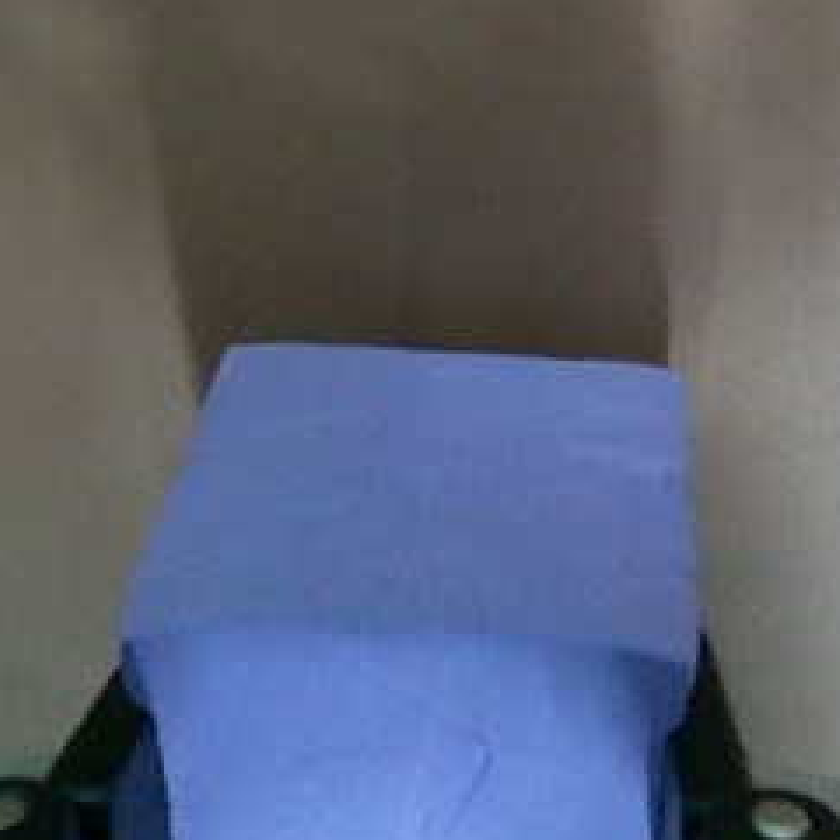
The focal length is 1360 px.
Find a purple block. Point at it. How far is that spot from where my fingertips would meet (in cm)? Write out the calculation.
Where the fingertips would meet: pixel (426, 741), depth ≈ 16.4 cm
Purple block: pixel (411, 624), depth ≈ 13.0 cm
Forward = object depth − fingertip depth = 13.0 − 16.4 = -3.4 cm
Right of the fingertips ≈ 0.1 cm
Down from the fingertips ≈ -2.4 cm
Total distance = √(forward² + right² + down²) = √((-3.4)² + 0.1² + (-2.4)²) = 4.2 cm
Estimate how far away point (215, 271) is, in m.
0.198
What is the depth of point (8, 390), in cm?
21.6
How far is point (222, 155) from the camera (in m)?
0.191
